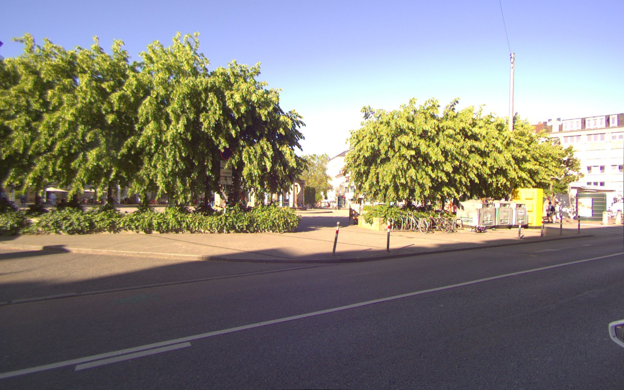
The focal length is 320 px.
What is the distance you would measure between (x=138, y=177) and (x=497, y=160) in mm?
18502

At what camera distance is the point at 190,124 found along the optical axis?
43.7 ft

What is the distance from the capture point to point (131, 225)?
1296 centimetres

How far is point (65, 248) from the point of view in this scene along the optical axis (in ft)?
31.2

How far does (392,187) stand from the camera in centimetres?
1694

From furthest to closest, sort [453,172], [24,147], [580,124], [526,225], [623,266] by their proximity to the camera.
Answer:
[580,124]
[526,225]
[453,172]
[24,147]
[623,266]

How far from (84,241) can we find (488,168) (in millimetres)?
20564

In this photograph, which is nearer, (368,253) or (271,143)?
(368,253)

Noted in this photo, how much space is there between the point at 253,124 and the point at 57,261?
8601 mm

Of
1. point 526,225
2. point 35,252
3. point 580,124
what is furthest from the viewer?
point 580,124

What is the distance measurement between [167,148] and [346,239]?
24.9 ft

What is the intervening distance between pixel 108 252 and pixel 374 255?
7669 mm

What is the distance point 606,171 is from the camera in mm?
64210

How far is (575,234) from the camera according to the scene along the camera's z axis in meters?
16.4

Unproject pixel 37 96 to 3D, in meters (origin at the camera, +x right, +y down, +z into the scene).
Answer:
(-10.21, -3.57, 11.80)

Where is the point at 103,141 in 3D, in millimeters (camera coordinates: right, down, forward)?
(-7852, -2004, 11926)

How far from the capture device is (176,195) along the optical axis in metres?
13.3

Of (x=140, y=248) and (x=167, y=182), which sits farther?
(x=167, y=182)

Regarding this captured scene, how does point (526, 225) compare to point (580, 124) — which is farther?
point (580, 124)

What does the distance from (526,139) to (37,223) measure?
26.8 m

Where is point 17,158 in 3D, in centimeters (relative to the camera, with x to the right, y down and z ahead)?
(-1104, -141, 1189)

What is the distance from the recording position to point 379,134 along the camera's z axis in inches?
684

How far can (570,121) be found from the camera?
68.5 metres
